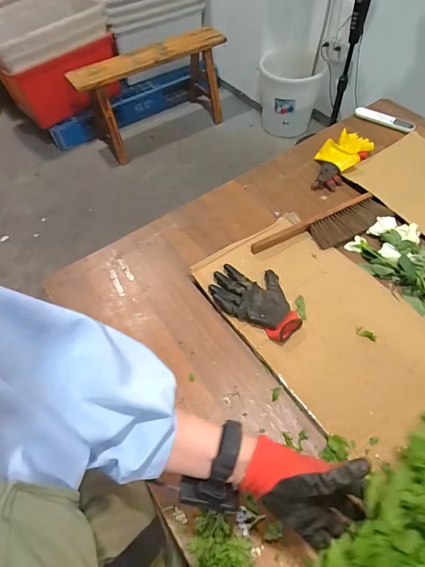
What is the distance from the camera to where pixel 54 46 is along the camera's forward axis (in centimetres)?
211.1

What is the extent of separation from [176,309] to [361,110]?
101.6 centimetres

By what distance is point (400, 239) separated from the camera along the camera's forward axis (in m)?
0.836

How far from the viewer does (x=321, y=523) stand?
17.02 inches

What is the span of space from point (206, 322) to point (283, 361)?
0.174 meters

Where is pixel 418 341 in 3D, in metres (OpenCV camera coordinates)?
(0.410, 0.115, 0.704)

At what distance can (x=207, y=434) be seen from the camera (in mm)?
412

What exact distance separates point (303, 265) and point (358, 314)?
6.47 inches

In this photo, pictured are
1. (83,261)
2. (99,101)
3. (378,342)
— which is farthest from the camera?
(99,101)

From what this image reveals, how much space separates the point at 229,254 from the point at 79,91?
184.2 centimetres

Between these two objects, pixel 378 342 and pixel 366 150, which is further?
pixel 366 150

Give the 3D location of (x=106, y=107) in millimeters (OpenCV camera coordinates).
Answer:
(-643, -1068, 2155)

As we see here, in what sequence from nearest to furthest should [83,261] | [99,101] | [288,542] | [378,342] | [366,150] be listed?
[288,542], [378,342], [83,261], [366,150], [99,101]

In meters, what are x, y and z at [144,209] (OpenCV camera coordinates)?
(-0.393, -0.430, 2.055)

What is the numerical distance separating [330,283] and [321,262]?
5.9cm

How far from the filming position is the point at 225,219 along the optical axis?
3.028ft

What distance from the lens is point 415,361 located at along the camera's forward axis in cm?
68.1

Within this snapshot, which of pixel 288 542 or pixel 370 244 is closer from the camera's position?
pixel 288 542

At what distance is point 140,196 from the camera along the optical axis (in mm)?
2107

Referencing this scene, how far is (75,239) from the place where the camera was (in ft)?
6.414

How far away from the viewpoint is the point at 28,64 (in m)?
2.059

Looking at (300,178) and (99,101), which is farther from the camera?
(99,101)

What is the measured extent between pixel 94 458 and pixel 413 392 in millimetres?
565
